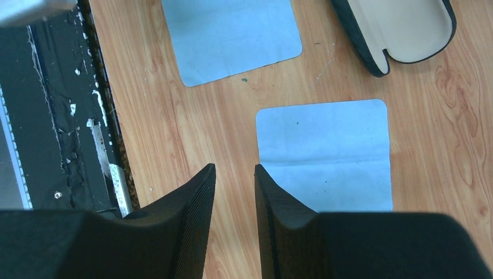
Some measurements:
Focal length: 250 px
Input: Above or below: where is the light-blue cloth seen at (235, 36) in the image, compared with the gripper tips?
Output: above
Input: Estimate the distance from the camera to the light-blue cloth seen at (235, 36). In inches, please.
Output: ~10.9 in
